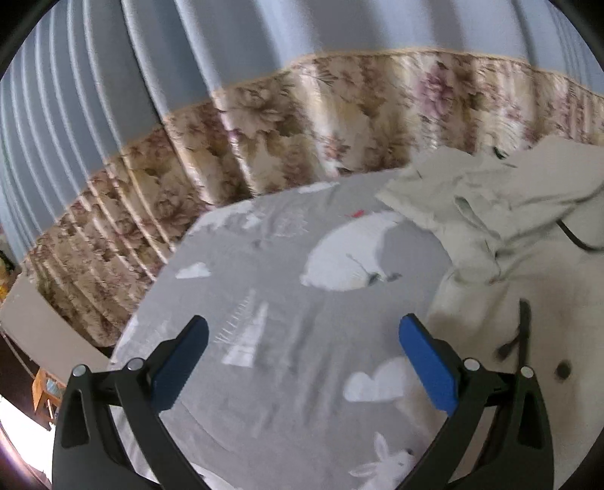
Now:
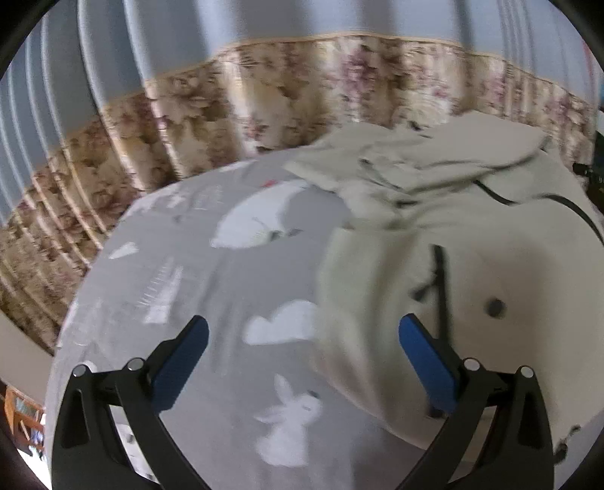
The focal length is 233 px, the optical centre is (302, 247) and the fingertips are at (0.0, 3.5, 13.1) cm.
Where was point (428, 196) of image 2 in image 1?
[522, 245]
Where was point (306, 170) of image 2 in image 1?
[403, 204]
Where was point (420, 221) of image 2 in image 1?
[514, 273]
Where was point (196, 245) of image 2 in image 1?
[283, 280]
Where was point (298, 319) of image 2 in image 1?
[401, 377]
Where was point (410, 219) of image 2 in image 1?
[507, 272]
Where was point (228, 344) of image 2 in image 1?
[326, 399]
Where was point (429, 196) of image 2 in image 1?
[522, 244]
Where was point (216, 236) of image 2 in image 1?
[306, 272]
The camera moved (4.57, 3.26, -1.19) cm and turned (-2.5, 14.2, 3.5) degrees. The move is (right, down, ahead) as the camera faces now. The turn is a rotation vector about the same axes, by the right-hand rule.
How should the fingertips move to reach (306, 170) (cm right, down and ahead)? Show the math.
Match in image 1: (403, 204)
Lens distortion: too large to triangulate
Depth by eye ≈ 31.1 cm
Right of the camera ≈ 0.6 cm
Down from the camera ≈ -10.8 cm
From the fingertips = (right, down, depth) - fingertips = (0.6, -10.8, 31.1) - (0.0, 3.5, 13.1) = (0.6, -14.3, 18.0) cm
Is that point where the fingertips would close? no
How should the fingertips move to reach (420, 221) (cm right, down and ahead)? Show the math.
Match in image 1: (514, 273)
Lens distortion: too large to triangulate
Depth by eye ≈ 21.1 cm
Right of the camera ≈ 11.9 cm
Down from the camera ≈ -2.7 cm
From the fingertips = (right, down, depth) - fingertips = (11.9, -2.7, 21.1) - (0.0, 3.5, 13.1) = (11.9, -6.2, 8.0) cm
Is that point where the fingertips would close? no
